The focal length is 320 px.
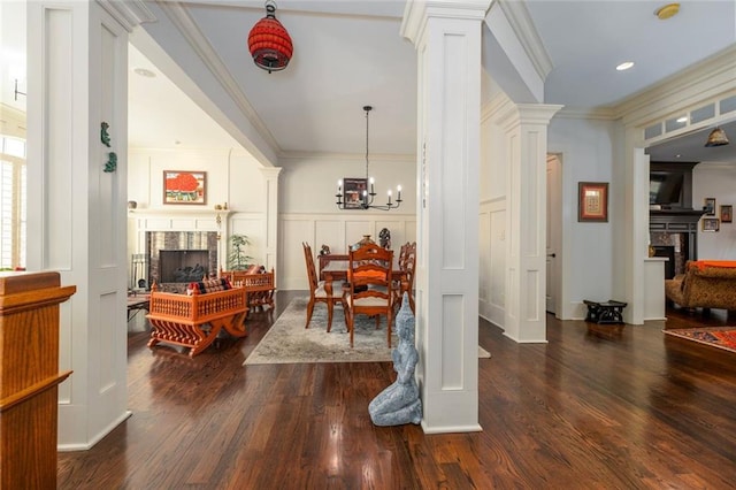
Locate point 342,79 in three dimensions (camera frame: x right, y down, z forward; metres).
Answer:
(-0.29, -1.85, 3.62)

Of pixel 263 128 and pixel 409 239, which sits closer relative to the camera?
pixel 263 128

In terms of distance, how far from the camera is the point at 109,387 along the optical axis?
1.84 meters

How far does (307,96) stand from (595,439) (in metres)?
4.22

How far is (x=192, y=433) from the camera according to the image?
5.95 ft

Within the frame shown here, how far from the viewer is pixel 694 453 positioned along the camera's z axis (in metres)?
1.65

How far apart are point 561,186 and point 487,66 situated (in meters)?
2.52

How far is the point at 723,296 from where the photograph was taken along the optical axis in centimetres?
448

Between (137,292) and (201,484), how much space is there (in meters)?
4.25

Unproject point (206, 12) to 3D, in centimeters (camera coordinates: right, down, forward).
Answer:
(-126, -181, 252)

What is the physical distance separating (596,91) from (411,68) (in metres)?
2.40

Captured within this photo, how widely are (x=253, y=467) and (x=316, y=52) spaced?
10.7 feet

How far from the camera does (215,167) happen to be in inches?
268

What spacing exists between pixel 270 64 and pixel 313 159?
15.8 ft

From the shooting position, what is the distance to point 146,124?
527cm

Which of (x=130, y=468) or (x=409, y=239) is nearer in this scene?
(x=130, y=468)

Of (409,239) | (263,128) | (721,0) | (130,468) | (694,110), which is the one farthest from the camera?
(409,239)

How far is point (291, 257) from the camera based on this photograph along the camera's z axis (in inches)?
273

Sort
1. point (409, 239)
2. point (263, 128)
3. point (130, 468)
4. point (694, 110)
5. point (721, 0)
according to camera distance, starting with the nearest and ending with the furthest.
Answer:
point (130, 468) < point (721, 0) < point (694, 110) < point (263, 128) < point (409, 239)

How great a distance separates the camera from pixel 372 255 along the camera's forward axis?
3.04 m

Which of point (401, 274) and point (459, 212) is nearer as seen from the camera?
point (459, 212)

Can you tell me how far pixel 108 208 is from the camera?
1842 millimetres

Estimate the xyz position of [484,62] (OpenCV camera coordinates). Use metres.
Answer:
(0.96, -1.49, 2.65)
